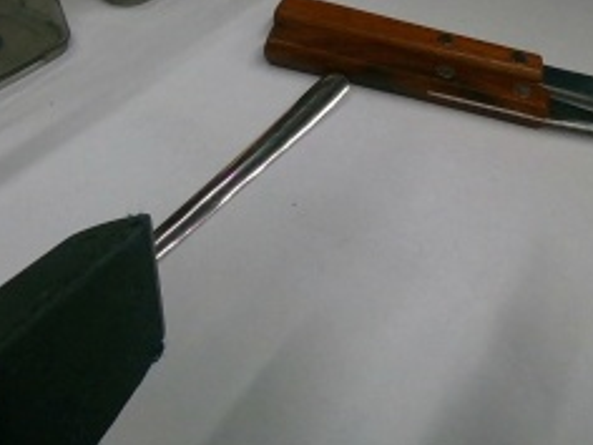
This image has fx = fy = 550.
Please report the distance between the lens and point (152, 436).
1: 11.7 cm 2: 8.2 cm 3: 16.6 cm 4: 23.6 cm
-> 1
Does point (267, 443) sit beyond the 20 cm mark from the camera?
1: No 2: Yes
-> 1
What's the z-distance of point (187, 43) from the camera?
1: 13.6 cm 2: 27.3 cm 3: 19.3 cm 4: 9.6 cm
-> 3
How far away from the viewer does point (214, 66) sit?
1: 27.9 cm 2: 62.5 cm 3: 41.7 cm 4: 18.6 cm
-> 4
